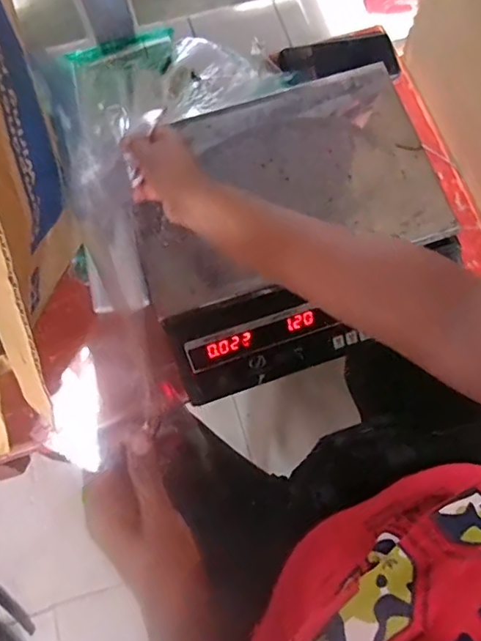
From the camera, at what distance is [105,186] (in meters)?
0.553

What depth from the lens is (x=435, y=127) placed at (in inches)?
28.67

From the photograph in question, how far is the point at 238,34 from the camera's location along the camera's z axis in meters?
1.235

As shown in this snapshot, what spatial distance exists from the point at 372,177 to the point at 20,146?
0.367m

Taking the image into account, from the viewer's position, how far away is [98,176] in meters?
0.549

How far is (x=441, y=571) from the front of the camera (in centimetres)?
26.3

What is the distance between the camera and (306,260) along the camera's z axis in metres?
0.383

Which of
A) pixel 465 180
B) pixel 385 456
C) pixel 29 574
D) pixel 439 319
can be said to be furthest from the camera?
pixel 29 574

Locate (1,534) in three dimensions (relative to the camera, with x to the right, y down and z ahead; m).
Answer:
(-0.440, 0.389, 1.032)

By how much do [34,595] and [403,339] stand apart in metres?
0.942

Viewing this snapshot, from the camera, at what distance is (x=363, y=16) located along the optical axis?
1193 millimetres

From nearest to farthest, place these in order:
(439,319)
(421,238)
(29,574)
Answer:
(439,319) → (421,238) → (29,574)

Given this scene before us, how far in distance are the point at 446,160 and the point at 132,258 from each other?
45.6cm

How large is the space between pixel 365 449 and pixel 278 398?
58.2 centimetres

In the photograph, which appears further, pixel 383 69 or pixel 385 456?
pixel 383 69

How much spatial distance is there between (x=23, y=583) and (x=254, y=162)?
2.884 feet

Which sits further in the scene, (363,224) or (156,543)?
(363,224)

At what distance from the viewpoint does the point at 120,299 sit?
58.6 centimetres

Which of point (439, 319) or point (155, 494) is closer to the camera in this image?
point (439, 319)

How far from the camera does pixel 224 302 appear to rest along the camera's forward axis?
1.819ft

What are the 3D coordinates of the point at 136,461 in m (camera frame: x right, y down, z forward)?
(-0.071, 0.095, 0.378)

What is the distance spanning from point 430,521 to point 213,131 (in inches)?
18.40

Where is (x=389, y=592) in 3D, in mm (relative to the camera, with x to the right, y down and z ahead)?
(71, 127, 266)
